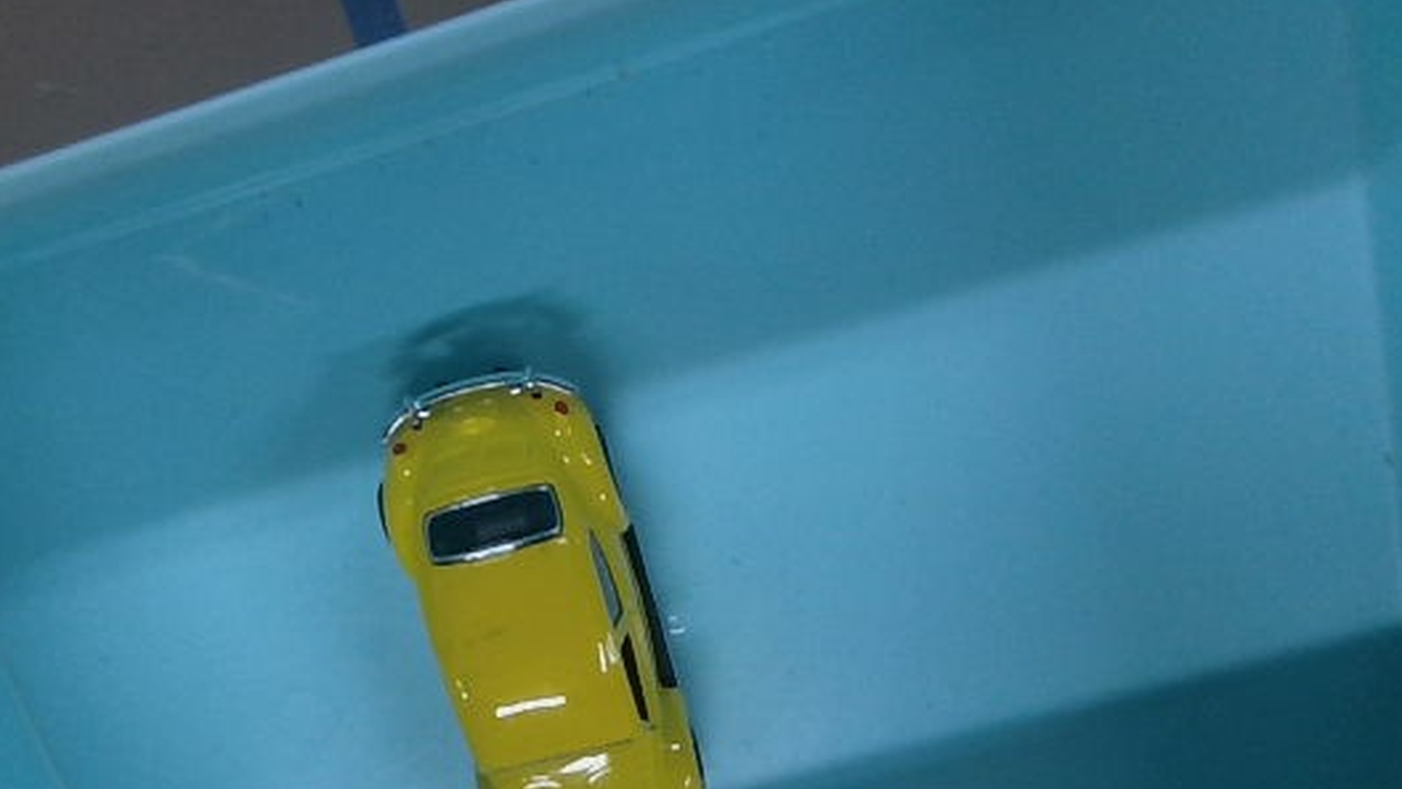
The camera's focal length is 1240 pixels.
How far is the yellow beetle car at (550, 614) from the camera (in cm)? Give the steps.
Real span ≈ 4.5 cm
Edges: (436, 654), (647, 582)
Span in the image = √((647 - 436)² + (654 - 582)²) = 223 px
Depth = focal length · real span / span in the image = 1240 · 4.5 / 223 = 25.0 cm
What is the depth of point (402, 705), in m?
0.278
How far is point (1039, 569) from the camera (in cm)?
26.2
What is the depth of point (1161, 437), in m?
0.251
